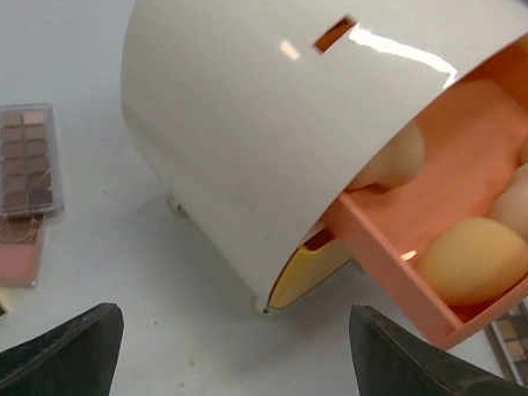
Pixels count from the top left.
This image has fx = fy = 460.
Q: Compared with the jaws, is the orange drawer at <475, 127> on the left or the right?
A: Looks like right.
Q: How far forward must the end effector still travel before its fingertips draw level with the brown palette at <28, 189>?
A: About 22.0 centimeters.
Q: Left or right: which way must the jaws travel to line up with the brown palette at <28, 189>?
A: Left, judging by the image.
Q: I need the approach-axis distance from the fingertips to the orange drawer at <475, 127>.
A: I'd say 17.3 centimeters.
